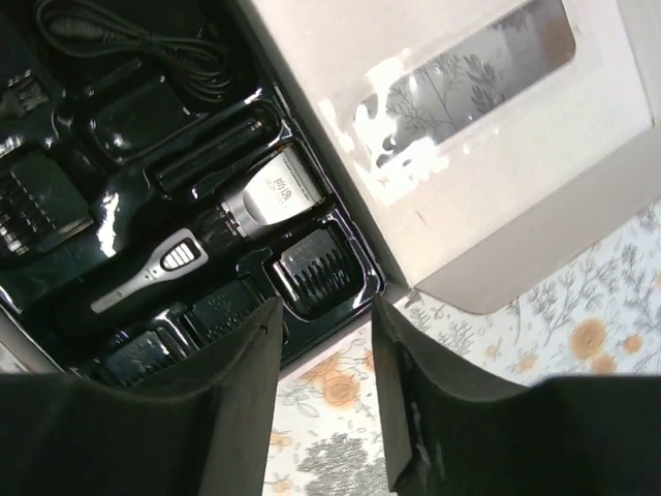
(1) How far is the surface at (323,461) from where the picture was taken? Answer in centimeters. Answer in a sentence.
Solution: Looking through the camera, the surface at (323,461) is about 35 cm away.
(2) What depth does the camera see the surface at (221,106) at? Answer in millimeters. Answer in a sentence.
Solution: In this image, the depth of the surface at (221,106) is roughly 227 mm.
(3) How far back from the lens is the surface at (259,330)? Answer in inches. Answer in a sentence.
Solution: The surface at (259,330) sits 4 in from the camera.
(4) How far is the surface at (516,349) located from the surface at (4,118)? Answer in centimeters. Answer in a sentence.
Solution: The distance of the surface at (516,349) from the surface at (4,118) is about 40 cm.
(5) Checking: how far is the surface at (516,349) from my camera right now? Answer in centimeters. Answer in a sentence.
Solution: The surface at (516,349) has a depth from the camera of 37 cm.
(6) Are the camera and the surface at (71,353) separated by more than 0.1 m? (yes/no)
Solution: yes
